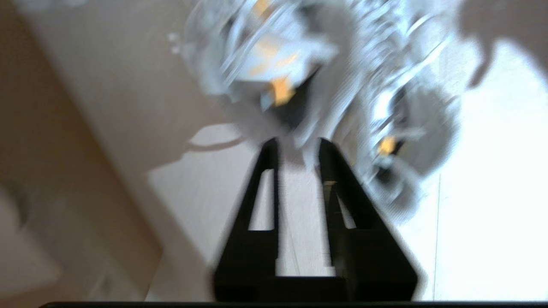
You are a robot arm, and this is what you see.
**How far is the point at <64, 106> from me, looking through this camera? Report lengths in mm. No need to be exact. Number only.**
266

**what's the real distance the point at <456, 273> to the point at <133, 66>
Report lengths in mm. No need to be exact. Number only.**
529

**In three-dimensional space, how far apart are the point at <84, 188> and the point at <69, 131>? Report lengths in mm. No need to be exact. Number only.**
57

